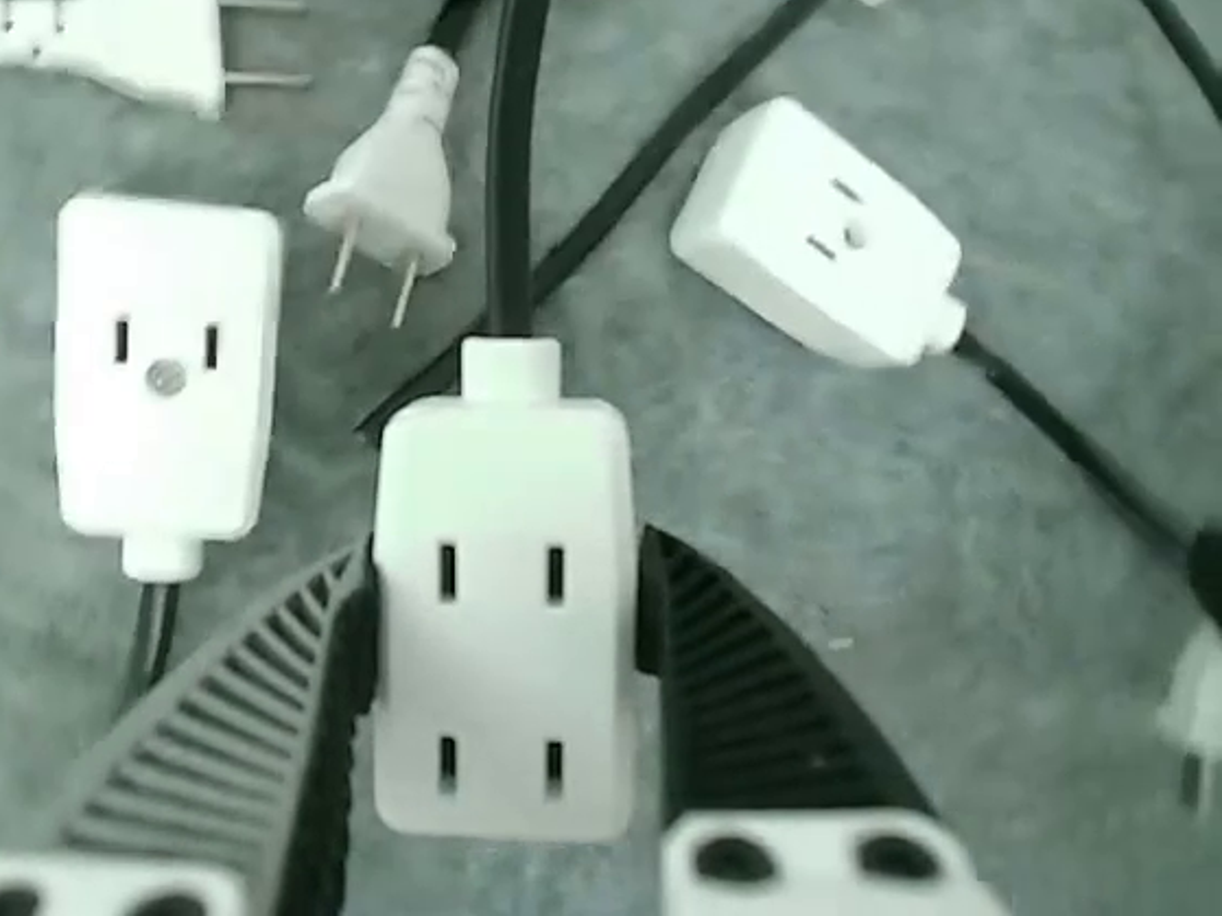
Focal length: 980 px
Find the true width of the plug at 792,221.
0.033 m
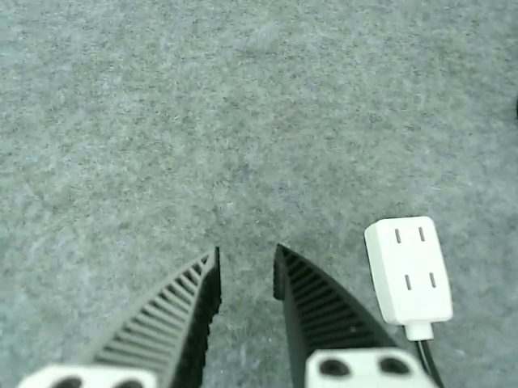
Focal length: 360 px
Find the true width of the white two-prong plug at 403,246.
0.033 m
